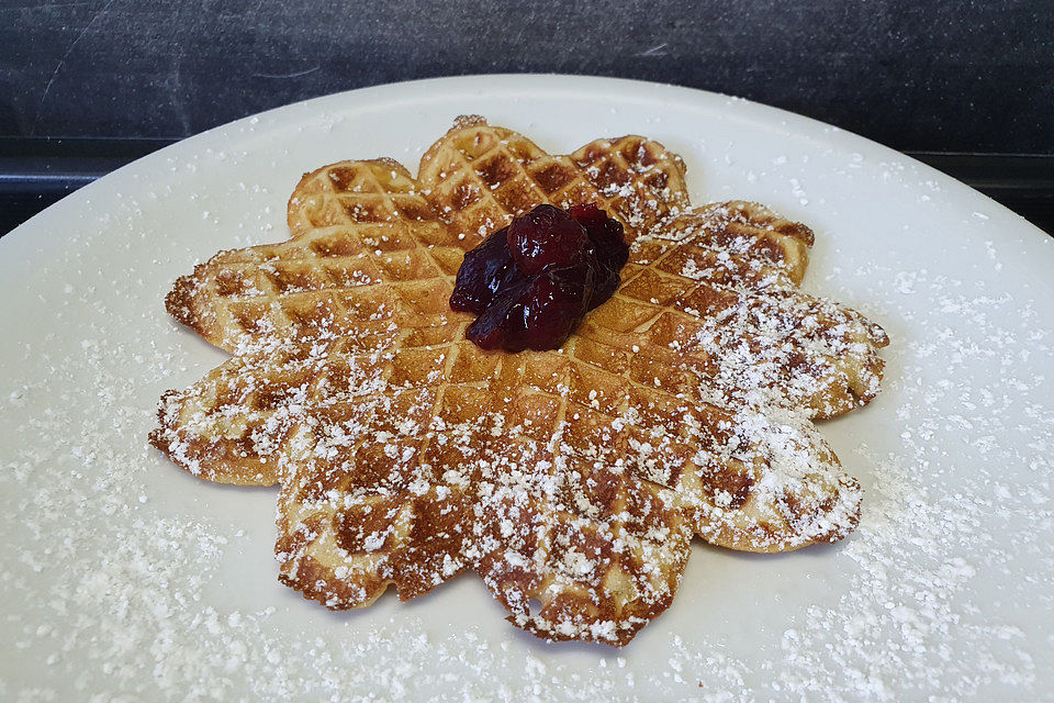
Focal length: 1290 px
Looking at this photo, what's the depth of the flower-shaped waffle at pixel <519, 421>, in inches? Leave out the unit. 12.8
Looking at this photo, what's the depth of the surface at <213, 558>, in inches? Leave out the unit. 12.2
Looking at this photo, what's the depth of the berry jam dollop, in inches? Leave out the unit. 13.1
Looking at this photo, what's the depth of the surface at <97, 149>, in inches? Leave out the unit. 19.5
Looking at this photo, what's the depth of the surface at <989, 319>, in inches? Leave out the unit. 14.1
